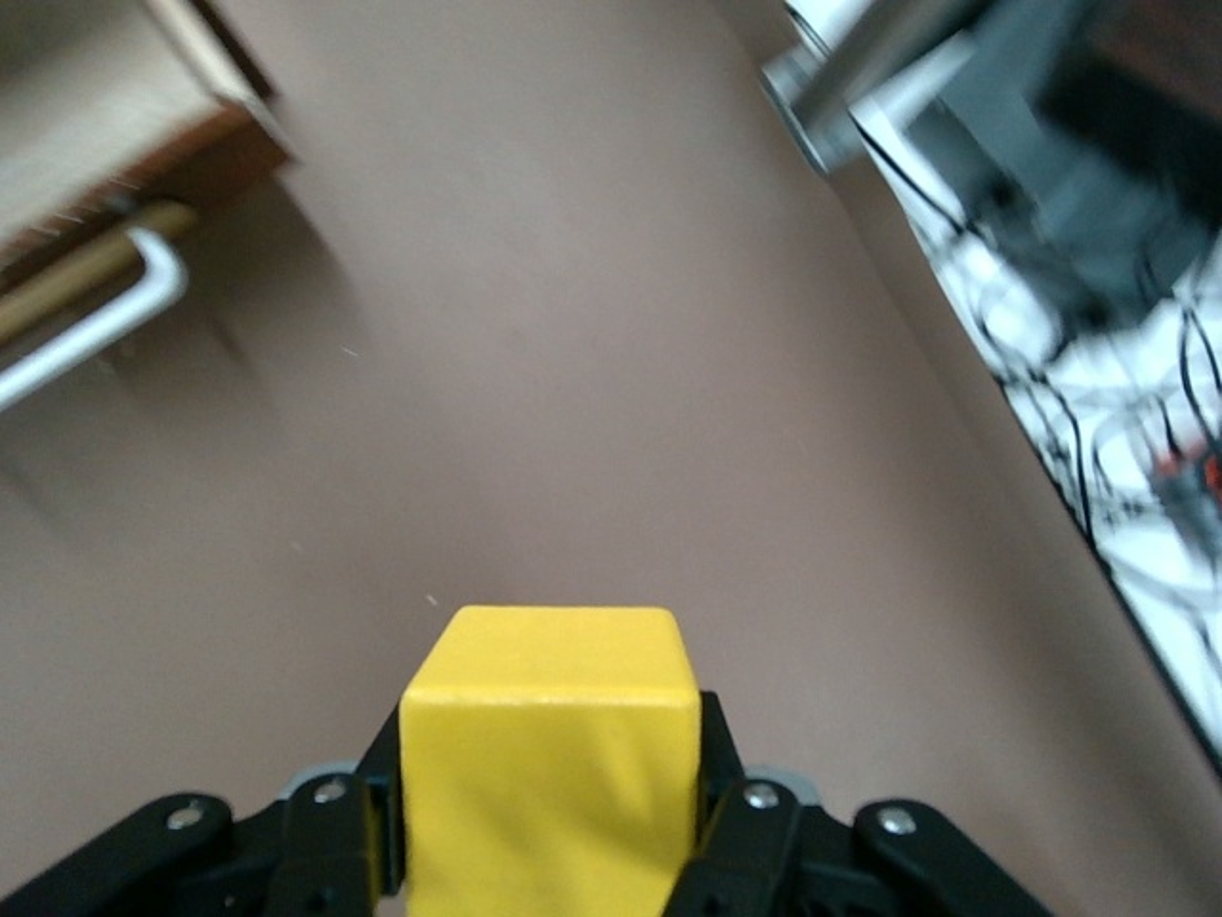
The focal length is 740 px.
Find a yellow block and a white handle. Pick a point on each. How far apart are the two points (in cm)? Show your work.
Yellow block: pixel (548, 721), depth ≈ 12.8 cm
White handle: pixel (163, 281), depth ≈ 37.0 cm
Offset across the image ≈ 25.6 cm
Depth offset = 37.0 - 12.8 = 24.2 cm
Distance = √(offset across the image² + depth offset²) = √(25.6² + 24.2²) = 35.2 cm
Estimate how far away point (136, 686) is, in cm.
51.9
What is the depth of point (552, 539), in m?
0.551
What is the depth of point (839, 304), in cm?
57.2
